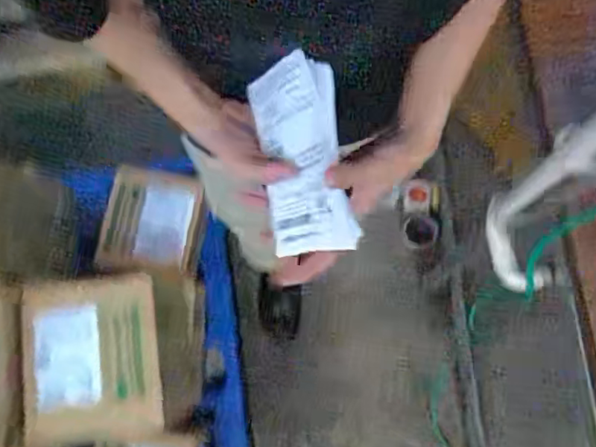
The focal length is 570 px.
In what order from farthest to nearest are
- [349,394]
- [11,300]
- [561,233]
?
[349,394] > [11,300] > [561,233]

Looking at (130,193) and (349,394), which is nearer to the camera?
(130,193)

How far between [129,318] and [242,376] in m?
0.414

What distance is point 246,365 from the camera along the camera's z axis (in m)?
1.304

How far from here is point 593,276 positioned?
546mm

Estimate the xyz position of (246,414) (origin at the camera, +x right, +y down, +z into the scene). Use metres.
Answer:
(-0.113, 0.424, 1.277)

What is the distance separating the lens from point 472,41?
1.583 ft

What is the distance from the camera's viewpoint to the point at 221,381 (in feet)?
4.131

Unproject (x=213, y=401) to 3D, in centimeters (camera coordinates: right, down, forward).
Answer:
(-18.1, 38.0, 123.5)

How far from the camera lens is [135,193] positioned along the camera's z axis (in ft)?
4.063

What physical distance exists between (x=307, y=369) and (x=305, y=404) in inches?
3.18

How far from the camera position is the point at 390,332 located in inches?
54.61

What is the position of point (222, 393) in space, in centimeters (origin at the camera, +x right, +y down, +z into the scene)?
(-16.3, 36.8, 124.8)

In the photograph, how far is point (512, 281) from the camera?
618mm

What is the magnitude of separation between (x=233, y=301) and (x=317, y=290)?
0.702ft

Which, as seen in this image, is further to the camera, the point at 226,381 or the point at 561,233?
the point at 226,381

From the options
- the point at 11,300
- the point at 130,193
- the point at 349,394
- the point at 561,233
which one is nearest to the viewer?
the point at 561,233

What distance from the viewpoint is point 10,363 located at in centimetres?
93.9

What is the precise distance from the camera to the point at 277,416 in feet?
4.309

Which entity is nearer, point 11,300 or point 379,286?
point 11,300

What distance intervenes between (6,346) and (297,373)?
0.647 meters

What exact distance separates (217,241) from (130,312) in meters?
0.363

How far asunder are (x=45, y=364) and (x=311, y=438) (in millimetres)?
648
